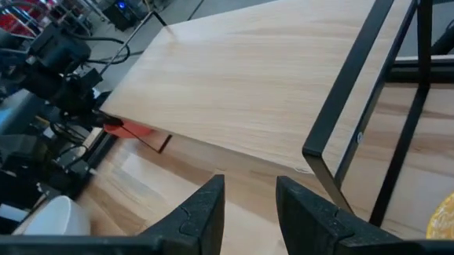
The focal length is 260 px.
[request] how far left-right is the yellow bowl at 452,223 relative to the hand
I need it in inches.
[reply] right 6.1 in
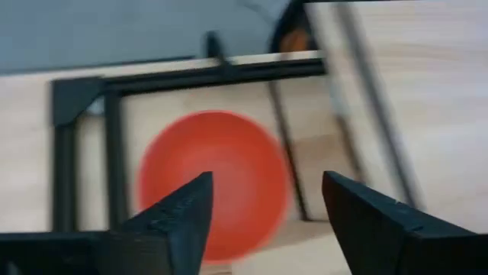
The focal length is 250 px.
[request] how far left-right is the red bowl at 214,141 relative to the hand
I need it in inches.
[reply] left 2.0 in
